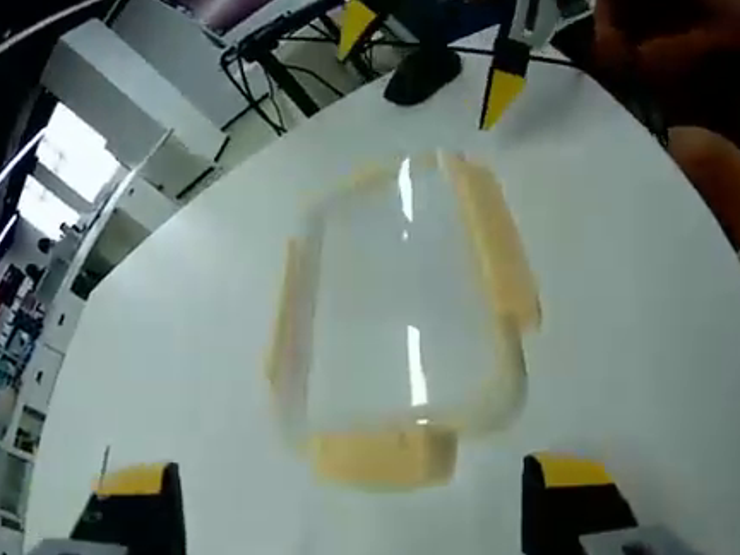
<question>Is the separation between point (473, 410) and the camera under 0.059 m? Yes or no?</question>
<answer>no</answer>
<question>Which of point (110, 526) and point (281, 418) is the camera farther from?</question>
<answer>point (281, 418)</answer>
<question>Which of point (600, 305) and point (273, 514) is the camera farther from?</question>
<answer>point (273, 514)</answer>
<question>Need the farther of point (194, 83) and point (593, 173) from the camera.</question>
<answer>point (194, 83)</answer>
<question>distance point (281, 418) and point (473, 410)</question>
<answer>0.115 m</answer>
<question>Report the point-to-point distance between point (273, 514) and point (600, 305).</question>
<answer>0.198 m</answer>
